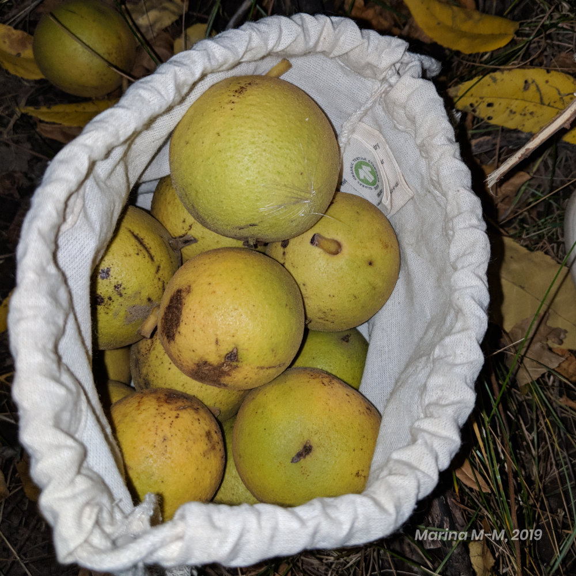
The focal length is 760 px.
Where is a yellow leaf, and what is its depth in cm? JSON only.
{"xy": [69, 112], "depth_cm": 36.4}
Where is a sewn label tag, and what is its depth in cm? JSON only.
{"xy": [374, 170], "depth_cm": 30.9}
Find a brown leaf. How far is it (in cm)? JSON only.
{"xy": [534, 348], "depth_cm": 36.0}
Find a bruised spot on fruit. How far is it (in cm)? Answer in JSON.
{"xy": [173, 314], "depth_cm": 26.3}
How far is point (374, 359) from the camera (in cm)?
30.6
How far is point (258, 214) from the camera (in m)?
0.26
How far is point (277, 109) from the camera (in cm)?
25.8
